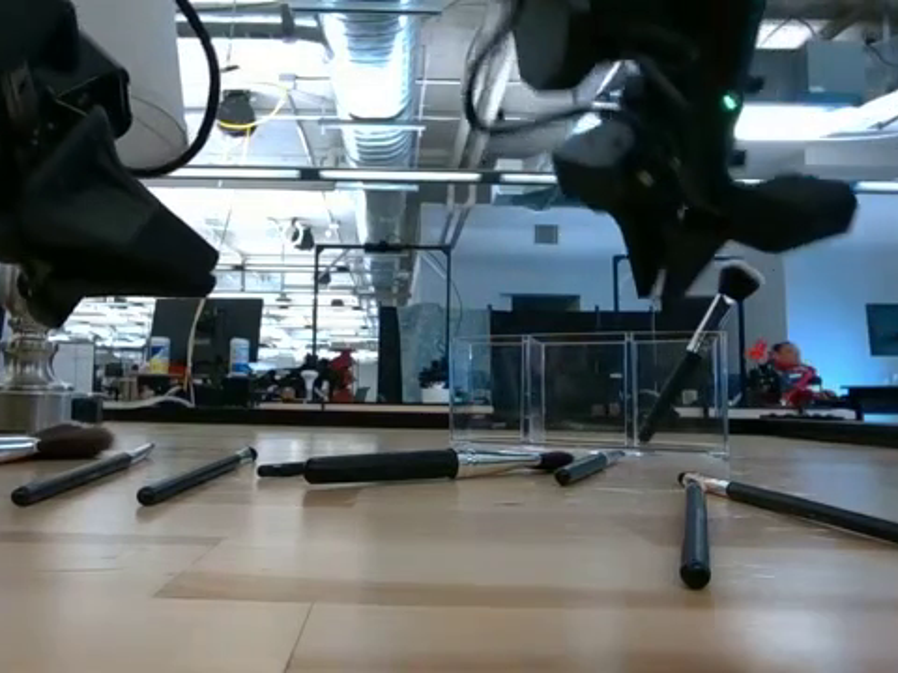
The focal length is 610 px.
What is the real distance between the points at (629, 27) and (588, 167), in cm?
6.8
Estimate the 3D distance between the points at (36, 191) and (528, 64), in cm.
24.5
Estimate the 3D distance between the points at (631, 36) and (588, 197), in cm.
8.1
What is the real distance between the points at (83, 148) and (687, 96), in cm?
29.7
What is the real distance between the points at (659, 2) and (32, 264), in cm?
32.9
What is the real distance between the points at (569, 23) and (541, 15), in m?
0.020
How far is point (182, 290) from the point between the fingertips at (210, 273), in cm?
1.7
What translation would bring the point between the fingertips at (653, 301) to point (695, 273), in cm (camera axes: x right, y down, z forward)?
1.5, -1.7, -2.7
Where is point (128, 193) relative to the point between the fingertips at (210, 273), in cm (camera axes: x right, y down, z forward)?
-2.9, -3.3, -2.4
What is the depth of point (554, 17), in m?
0.291
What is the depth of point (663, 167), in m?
0.307
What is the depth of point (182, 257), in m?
0.270
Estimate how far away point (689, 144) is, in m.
0.329
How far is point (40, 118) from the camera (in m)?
0.242
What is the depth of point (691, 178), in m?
0.341
